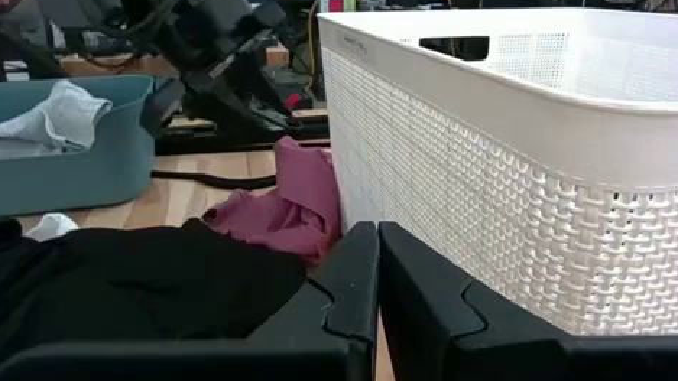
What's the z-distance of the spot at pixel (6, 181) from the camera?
50 centimeters
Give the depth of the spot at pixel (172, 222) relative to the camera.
52 centimeters
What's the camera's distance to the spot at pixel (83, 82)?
63 centimeters
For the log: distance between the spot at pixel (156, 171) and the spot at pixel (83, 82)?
15 centimeters
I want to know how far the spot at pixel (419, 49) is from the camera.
21 centimeters
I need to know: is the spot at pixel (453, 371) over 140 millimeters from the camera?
nope
